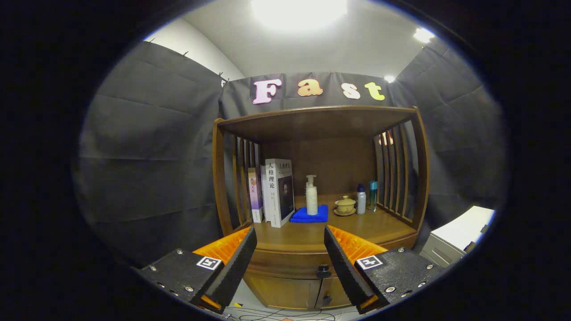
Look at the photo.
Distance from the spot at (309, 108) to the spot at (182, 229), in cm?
97.3 centimeters
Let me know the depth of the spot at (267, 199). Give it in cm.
49.8 centimeters
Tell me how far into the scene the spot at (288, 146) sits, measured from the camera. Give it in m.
0.646 meters
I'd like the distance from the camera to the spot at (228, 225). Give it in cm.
34.2 centimeters
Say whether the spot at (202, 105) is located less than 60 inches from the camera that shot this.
yes
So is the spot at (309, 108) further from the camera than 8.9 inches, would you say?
yes
